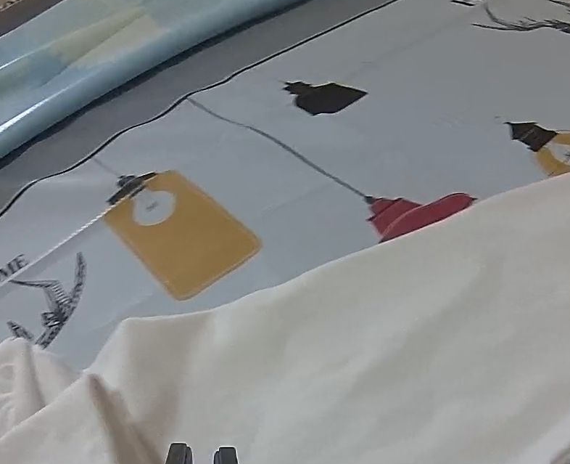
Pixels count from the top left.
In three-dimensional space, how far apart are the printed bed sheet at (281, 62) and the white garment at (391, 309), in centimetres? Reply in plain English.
That's roughly 30.0 centimeters.
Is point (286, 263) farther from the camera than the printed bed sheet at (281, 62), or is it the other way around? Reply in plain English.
The printed bed sheet at (281, 62) is more distant.
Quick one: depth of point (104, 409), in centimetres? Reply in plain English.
Point (104, 409) sits about 21.0 centimeters away.
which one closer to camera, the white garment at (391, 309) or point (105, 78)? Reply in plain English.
Closer: the white garment at (391, 309)
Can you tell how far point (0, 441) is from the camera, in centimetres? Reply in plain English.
Around 19.7 centimeters.
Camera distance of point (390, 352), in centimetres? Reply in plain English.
24.6 centimeters or so.
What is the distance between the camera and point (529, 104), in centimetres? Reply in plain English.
38.0 centimeters or so.
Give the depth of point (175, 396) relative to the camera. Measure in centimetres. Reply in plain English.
Maybe 24.5 centimeters.
